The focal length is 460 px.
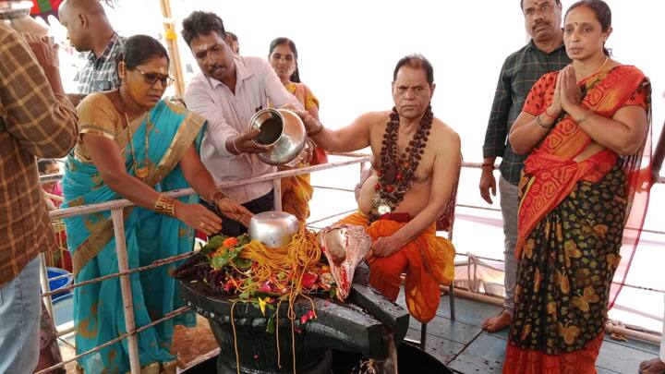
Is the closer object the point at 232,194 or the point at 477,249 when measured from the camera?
the point at 232,194

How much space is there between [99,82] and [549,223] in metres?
2.88

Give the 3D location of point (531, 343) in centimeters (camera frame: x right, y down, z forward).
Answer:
(109, 85, 251)

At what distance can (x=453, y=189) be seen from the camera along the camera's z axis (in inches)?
114

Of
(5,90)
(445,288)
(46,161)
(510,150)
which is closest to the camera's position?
(5,90)

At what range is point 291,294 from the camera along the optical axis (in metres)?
1.58

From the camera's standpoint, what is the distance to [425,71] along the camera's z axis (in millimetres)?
2439

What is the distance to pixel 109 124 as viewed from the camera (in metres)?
2.08

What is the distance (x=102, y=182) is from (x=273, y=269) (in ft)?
3.55

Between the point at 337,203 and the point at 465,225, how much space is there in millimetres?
2546

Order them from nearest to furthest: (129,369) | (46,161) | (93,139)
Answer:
(93,139), (129,369), (46,161)

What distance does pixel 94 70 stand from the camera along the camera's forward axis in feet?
10.0

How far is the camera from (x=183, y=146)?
2.36 meters

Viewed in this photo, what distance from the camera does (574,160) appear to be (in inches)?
91.3

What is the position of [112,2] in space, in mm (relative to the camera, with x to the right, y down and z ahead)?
(-2420, -2030, 5039)

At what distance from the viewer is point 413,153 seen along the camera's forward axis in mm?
2611

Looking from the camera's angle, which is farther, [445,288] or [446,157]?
[445,288]

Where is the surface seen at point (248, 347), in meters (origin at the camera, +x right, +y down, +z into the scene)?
(-0.31, 0.59, 1.70)

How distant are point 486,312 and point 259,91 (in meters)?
2.36

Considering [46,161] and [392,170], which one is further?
[46,161]

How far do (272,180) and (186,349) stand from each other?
1.22 m

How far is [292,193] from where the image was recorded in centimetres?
352

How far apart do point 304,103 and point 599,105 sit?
100 inches
